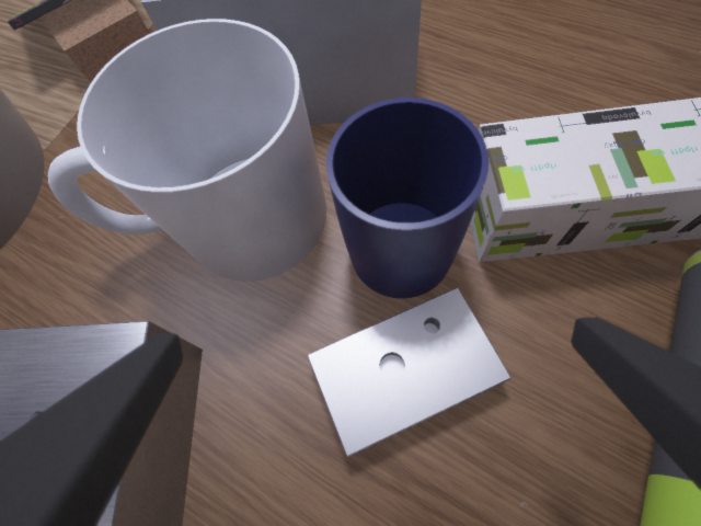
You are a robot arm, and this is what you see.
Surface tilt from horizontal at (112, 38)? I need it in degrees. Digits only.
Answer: 90
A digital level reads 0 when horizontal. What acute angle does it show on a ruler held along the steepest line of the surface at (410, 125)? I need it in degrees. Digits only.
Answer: 90
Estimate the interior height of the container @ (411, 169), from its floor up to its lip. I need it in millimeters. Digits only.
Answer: 68
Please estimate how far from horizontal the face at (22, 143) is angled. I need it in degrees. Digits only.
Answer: 80
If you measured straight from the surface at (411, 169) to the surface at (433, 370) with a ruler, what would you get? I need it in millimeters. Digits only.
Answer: 91
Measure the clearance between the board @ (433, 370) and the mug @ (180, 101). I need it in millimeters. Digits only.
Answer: 48
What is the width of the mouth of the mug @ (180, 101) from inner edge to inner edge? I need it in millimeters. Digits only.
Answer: 80
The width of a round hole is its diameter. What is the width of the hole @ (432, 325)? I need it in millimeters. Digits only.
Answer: 7
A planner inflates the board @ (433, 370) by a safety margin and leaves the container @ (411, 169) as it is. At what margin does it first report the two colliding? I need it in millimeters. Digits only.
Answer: 7
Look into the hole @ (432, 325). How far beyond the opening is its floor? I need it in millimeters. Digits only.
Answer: 10
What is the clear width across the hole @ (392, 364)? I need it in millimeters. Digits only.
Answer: 11
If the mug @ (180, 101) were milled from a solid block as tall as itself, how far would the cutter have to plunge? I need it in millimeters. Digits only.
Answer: 84
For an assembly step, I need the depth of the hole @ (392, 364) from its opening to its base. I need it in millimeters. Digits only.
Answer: 7
